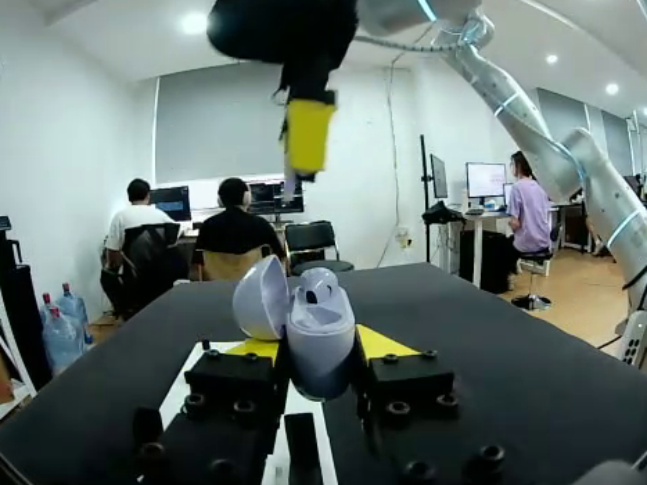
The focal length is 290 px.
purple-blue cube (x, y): not in the image
3D dist the surface at <205, 201> to the surface at <344, 148>: 155 centimetres
case (x, y): <306, 331>
